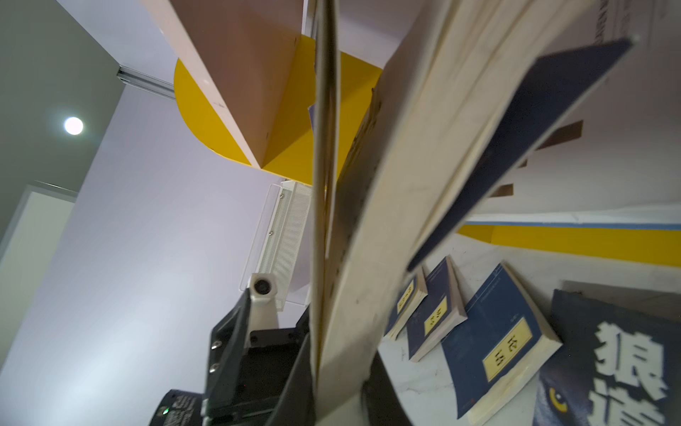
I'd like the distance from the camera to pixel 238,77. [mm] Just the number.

157

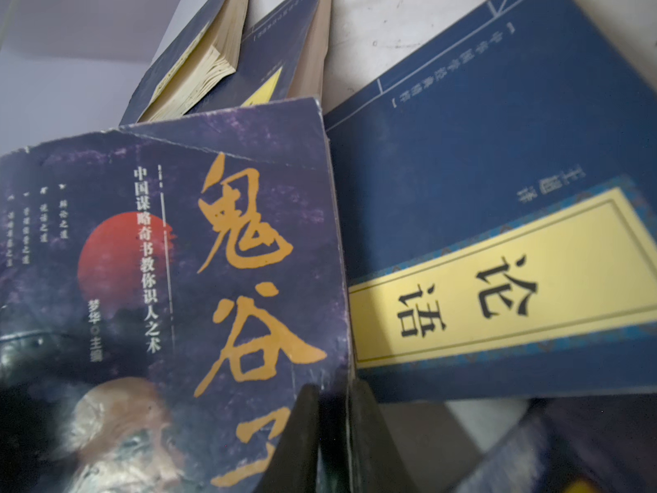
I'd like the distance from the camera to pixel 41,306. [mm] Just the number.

112

